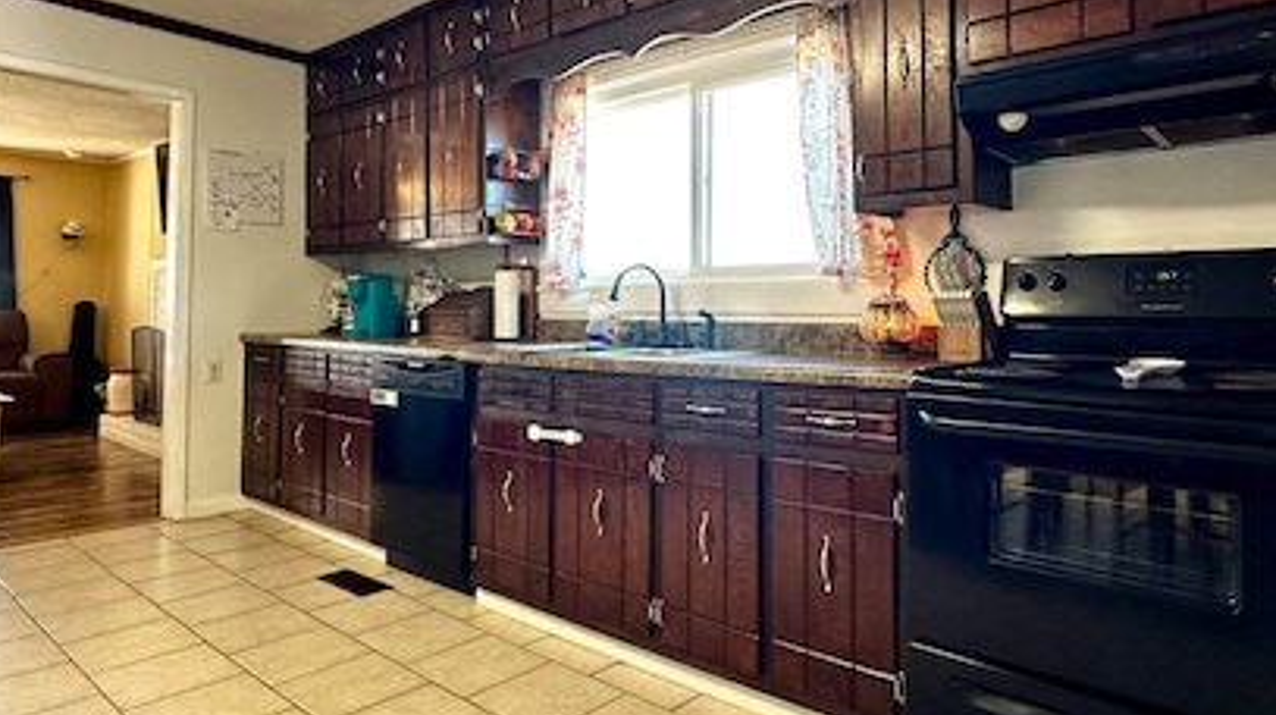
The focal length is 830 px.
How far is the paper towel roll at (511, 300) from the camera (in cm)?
386.1
